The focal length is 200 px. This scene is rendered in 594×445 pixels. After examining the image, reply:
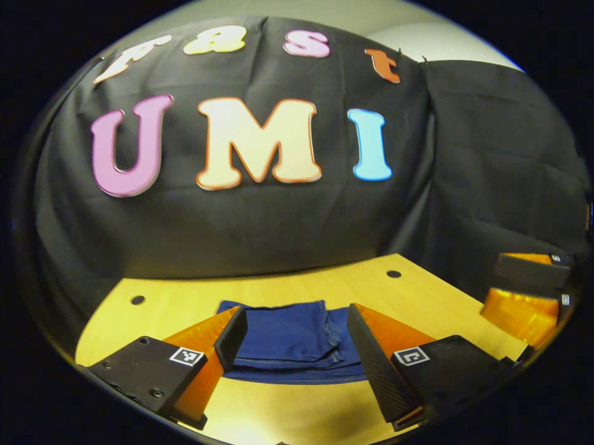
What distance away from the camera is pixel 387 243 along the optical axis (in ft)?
2.384

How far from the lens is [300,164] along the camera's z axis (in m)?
0.516

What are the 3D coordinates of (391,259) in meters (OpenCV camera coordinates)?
(0.363, 0.161, 0.683)

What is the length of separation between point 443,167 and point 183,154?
35.24 inches

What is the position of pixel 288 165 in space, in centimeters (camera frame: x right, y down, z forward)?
(-2.3, -17.3, 50.8)

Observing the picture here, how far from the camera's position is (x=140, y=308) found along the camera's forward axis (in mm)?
382

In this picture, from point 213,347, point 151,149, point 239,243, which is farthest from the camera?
point 239,243

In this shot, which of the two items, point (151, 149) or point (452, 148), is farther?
point (452, 148)

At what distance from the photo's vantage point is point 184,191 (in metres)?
0.449

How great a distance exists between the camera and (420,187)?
67.3 cm

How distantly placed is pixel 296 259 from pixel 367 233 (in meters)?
0.270

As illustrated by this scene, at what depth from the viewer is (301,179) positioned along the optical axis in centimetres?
53.2

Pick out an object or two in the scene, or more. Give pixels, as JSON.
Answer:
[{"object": "jeans", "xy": [291, 340]}]

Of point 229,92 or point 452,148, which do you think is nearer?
point 229,92

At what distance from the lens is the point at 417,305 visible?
1.362 ft

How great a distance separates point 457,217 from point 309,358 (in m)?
0.726

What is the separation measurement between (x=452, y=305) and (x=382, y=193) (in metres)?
0.474

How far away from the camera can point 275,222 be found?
1.822 feet
